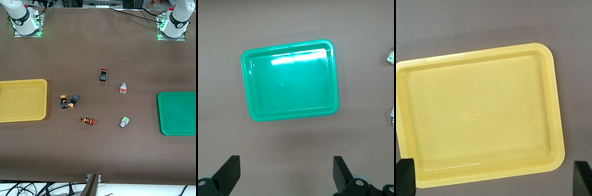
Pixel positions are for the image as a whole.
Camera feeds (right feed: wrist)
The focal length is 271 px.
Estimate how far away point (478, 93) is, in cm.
56.8
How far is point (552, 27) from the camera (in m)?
0.56
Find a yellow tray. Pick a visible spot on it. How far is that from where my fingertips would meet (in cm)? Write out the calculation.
Where the fingertips would meet: pixel (497, 166), depth ≈ 16.4 cm
Yellow tray: pixel (477, 111), depth ≈ 57.0 cm
Forward = object depth - fingertip depth = 57.0 - 16.4 = 40.6 cm
Right of the fingertips ≈ -6.9 cm
Down from the fingertips ≈ 3.3 cm
Total distance = √(forward² + right² + down²) = √(40.6² + (-6.9)² + 3.3²) = 41.3 cm
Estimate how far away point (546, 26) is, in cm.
56.2
